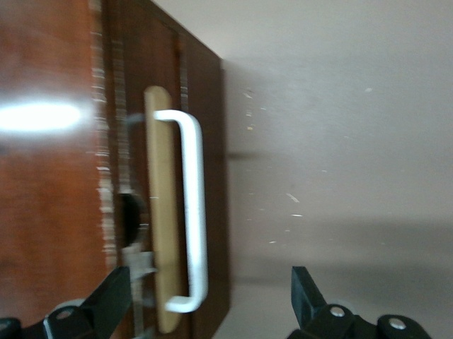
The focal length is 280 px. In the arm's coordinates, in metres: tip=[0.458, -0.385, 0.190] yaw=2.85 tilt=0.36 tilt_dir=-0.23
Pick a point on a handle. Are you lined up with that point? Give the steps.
Handle: at (195, 212)
Spot straight below the gripper: (275, 204)
Gap right in the picture ≈ -0.031 m
Gap up in the picture ≈ 0.027 m (measured in the arm's xy plane; from this camera angle, the point appears below the landing spot)
Picture right, in the arm's axes = (cos(yaw), sin(yaw)) = (cos(2.85), sin(2.85)) = (-0.958, 0.287)
Picture up, in the arm's axes = (-sin(yaw), cos(yaw)) = (-0.287, -0.958)
Move = gap right · picture right + gap up · picture up = -0.031 · (-0.958, 0.287) + 0.027 · (-0.287, -0.958) = (0.022, -0.035) m
Goal = tip + move = (0.458, -0.385) + (0.022, -0.035) = (0.480, -0.420) m
Distance to move = √(0.022² + (-0.035)²) = 0.041 m
Lined up (within 0.02 m)? 0.041 ≥ 0.02, so no
